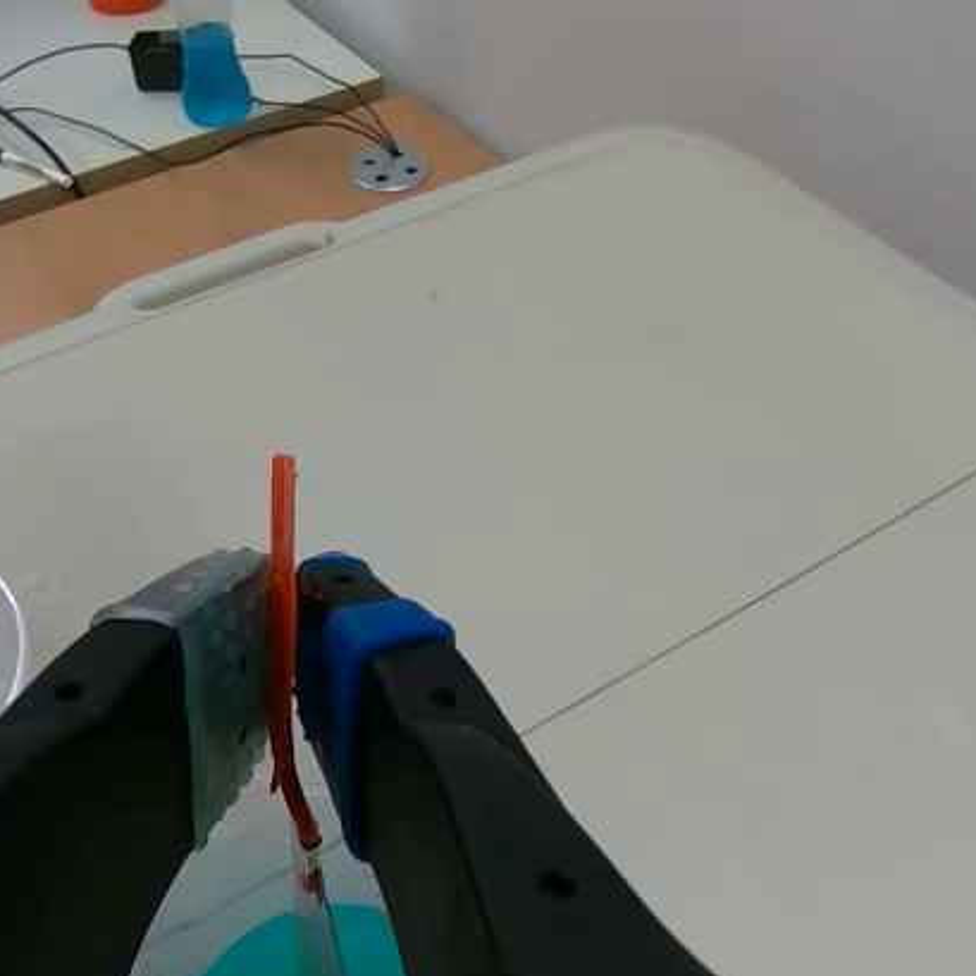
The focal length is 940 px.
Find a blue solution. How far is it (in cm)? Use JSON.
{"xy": [213, 89], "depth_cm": 90.4}
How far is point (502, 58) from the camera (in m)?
0.824
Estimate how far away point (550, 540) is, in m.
0.343
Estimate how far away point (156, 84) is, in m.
0.954
